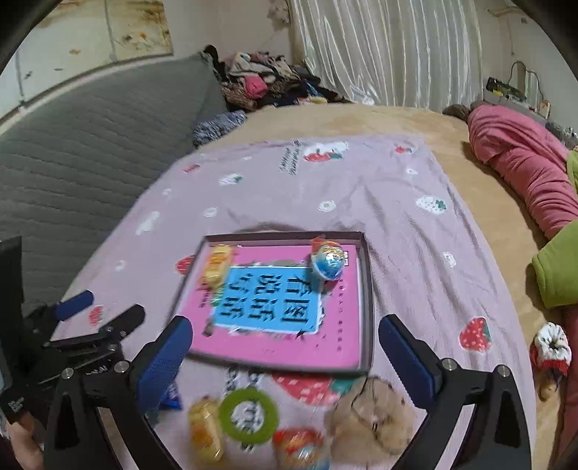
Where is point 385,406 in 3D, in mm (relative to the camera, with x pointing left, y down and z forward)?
(-101, 174, 166)

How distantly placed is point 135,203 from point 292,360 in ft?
2.35

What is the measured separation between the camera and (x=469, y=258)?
314 millimetres

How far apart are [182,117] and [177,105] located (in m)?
0.08

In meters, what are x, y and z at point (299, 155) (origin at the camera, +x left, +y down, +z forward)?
(-0.032, -0.250, 0.681)

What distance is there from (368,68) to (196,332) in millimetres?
2516

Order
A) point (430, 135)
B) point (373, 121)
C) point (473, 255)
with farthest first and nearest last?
point (373, 121)
point (430, 135)
point (473, 255)

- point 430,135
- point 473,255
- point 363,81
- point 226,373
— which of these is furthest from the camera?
point 363,81

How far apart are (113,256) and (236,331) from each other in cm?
43.7

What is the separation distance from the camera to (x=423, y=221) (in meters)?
0.40

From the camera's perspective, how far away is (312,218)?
17.63 inches

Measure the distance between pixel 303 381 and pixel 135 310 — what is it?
0.21 metres

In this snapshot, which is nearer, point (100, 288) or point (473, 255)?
point (473, 255)

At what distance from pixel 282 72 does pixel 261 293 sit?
1.85 metres

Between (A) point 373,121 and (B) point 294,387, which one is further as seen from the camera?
(A) point 373,121

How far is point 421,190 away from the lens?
0.47 meters

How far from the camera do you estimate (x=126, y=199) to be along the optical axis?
27.49 inches

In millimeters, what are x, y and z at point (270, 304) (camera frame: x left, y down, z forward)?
(29, 105, 333)

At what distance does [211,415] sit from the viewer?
19.6 cm

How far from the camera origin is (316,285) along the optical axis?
0.34m

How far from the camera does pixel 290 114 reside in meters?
1.20

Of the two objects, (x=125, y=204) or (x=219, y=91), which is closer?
(x=125, y=204)

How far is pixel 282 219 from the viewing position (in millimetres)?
459
